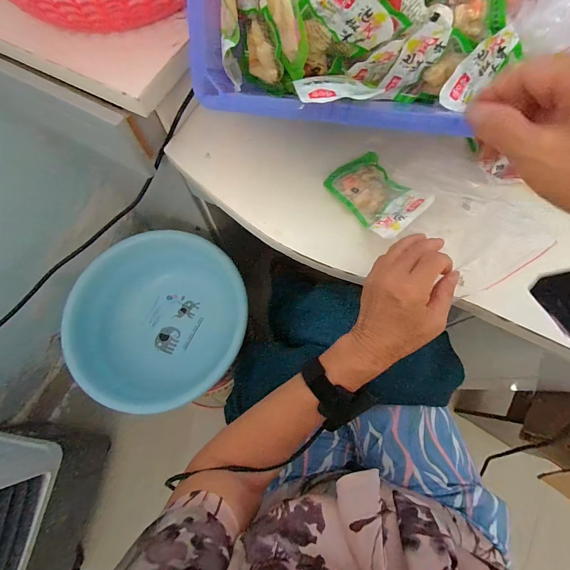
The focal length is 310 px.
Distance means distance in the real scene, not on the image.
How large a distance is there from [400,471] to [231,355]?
338 millimetres

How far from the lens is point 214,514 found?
0.848 feet

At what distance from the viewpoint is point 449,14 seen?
1.037 feet

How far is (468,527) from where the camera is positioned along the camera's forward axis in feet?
1.18

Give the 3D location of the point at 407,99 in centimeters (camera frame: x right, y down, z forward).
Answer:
(13.4, -20.4, 34.0)

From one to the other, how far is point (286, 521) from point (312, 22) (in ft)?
1.49

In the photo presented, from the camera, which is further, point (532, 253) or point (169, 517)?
point (532, 253)

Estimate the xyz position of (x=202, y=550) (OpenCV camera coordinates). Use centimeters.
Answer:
(-6.0, 19.3, 22.4)

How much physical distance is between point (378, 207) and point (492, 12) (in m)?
0.22

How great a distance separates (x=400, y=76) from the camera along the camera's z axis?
304 mm

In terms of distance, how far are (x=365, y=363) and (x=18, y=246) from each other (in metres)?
0.63

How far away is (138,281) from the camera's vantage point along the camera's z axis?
28.74 inches

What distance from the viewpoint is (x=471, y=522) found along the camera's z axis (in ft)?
1.24

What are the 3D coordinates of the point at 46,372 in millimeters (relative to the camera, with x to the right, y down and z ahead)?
(-653, 239, 845)

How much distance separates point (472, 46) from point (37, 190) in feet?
2.21

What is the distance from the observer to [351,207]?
404 millimetres

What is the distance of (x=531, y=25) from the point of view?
288mm

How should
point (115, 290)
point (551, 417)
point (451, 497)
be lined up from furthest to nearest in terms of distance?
1. point (115, 290)
2. point (551, 417)
3. point (451, 497)

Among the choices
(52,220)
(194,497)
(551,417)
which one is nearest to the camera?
(194,497)

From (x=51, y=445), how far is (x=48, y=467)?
0.169ft

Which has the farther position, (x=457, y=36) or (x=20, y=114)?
(x=20, y=114)

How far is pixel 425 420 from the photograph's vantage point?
41.2 centimetres

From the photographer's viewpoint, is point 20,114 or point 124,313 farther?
point 124,313
